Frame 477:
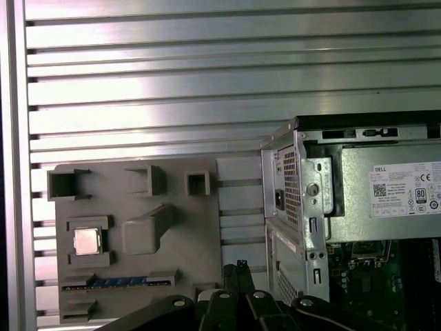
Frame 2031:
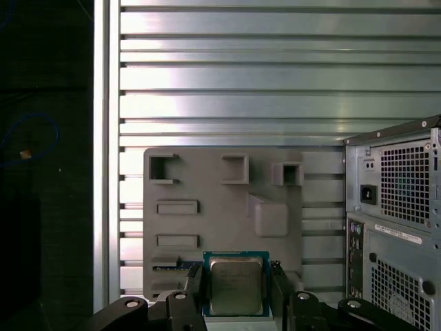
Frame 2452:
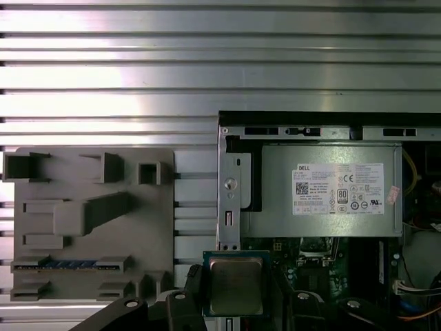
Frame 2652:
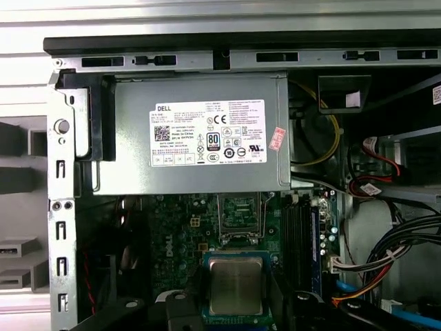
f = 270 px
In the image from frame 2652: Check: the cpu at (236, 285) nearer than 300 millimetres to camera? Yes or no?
yes
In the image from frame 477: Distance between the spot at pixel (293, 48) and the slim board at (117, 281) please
397 millimetres
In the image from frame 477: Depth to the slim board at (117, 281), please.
349 millimetres
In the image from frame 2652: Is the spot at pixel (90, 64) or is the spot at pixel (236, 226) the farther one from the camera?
the spot at pixel (236, 226)
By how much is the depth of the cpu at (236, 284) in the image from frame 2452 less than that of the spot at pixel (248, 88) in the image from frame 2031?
238 millimetres
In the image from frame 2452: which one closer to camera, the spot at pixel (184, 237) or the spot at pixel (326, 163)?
the spot at pixel (326, 163)
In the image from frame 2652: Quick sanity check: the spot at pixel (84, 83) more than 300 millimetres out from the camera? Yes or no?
no
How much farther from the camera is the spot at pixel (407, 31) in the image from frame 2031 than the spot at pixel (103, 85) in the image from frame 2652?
213 millimetres
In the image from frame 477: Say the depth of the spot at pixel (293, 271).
235 millimetres
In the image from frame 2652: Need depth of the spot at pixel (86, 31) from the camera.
342 millimetres
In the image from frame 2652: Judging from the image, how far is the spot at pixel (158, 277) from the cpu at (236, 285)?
201 millimetres
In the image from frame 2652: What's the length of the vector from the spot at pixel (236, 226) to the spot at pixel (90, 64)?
225 millimetres
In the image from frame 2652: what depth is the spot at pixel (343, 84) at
186 millimetres
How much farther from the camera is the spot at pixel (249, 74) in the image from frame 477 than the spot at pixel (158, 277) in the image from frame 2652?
61 millimetres
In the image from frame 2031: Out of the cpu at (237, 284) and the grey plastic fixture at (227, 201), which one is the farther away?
the grey plastic fixture
